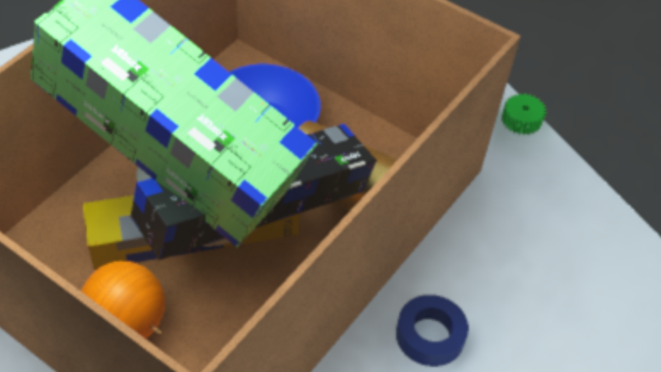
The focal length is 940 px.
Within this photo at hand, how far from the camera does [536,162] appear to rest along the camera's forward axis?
0.919 metres

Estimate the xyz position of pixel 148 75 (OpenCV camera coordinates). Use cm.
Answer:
(-12.6, -7.7, 64.8)

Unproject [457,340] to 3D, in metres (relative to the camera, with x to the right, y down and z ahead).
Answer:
(0.103, 0.125, 0.767)

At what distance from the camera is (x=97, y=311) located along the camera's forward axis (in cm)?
58.9

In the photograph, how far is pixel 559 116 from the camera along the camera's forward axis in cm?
215.0

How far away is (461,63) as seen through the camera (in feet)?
2.716

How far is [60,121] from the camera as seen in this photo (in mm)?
811

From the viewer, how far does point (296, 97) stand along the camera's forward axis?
0.931m

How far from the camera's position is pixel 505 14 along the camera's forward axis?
2361mm

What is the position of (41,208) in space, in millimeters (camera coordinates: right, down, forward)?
(-263, 20, 844)

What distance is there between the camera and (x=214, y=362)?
22.50 inches

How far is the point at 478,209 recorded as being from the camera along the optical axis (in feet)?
2.881
